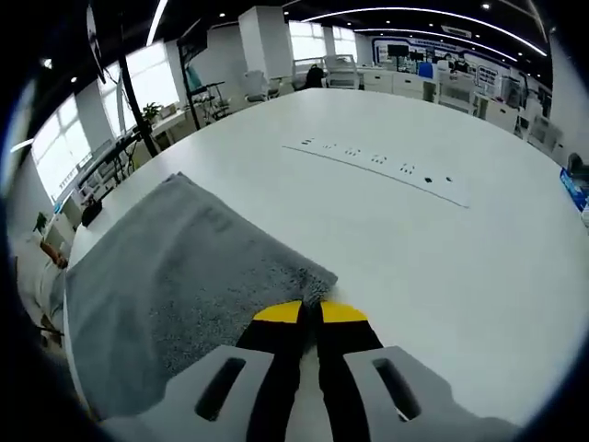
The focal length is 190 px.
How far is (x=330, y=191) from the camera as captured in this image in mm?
208

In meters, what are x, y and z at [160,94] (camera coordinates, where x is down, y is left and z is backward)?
(-2.575, 3.084, -2.697)

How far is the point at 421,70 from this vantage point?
1.936 meters

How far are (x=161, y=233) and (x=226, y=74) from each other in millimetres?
4882

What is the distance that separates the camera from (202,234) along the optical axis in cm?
17.6

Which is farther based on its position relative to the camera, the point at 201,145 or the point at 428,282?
the point at 201,145

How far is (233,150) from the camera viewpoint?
343 mm

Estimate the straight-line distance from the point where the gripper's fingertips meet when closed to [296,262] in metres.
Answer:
0.028

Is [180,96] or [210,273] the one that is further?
[180,96]

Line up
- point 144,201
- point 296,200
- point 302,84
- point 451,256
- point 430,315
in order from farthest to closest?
point 302,84
point 144,201
point 296,200
point 451,256
point 430,315

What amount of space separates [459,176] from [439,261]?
0.155 m

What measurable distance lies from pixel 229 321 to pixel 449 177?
285 millimetres

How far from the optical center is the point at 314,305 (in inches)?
4.38

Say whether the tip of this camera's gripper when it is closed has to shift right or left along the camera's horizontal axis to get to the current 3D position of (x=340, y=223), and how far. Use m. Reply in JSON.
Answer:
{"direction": "right", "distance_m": 0.021}

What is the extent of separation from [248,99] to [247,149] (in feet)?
9.786

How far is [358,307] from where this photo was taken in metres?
0.117

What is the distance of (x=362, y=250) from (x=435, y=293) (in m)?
0.069

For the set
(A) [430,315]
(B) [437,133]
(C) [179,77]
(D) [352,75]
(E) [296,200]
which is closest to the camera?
(A) [430,315]

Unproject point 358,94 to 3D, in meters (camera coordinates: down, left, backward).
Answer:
(-0.459, -0.206, -0.623)

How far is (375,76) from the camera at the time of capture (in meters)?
1.890

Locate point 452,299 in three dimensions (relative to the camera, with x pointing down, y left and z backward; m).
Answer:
(0.063, -0.109, -0.102)

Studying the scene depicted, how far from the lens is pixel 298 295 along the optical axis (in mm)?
118

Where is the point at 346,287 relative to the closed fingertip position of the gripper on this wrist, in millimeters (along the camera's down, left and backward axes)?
(-4, -18, -1)

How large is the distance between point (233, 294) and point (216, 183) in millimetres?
184

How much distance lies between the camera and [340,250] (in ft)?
0.503

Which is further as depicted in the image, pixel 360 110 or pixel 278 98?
pixel 278 98

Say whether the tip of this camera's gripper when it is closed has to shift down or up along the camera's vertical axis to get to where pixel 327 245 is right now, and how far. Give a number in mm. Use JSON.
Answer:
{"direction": "up", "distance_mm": 30}
